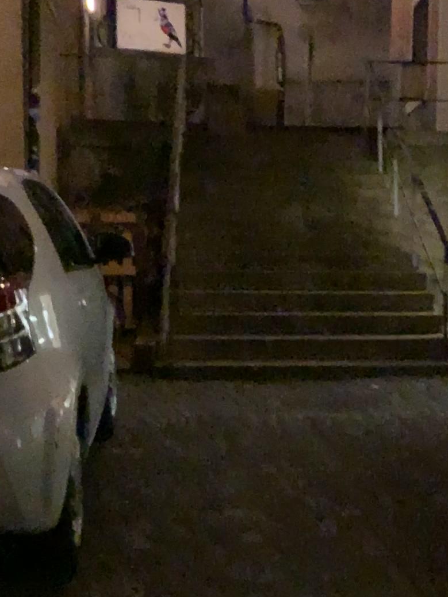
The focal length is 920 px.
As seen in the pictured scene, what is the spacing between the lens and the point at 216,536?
3.59 meters

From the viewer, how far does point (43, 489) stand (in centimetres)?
291

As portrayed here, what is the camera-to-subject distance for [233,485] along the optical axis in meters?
4.26

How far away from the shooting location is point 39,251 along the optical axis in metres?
3.32

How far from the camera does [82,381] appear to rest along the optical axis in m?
4.73

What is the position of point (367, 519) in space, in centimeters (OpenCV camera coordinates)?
(59, 91, 375)

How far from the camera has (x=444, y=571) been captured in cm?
321

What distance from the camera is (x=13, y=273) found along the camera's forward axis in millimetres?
3155

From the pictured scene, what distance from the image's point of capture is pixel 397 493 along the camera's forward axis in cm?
408

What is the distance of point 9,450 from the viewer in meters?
2.82
